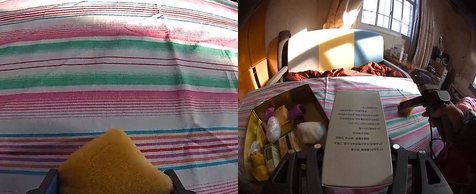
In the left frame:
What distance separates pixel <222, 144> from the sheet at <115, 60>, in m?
About 0.127 m.
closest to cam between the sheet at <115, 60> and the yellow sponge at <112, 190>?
The yellow sponge.
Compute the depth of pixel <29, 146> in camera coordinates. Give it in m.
About 0.133 m.
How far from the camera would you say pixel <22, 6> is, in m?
About 0.226 m.
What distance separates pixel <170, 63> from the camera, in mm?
About 187 mm.
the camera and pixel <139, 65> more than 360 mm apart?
No.
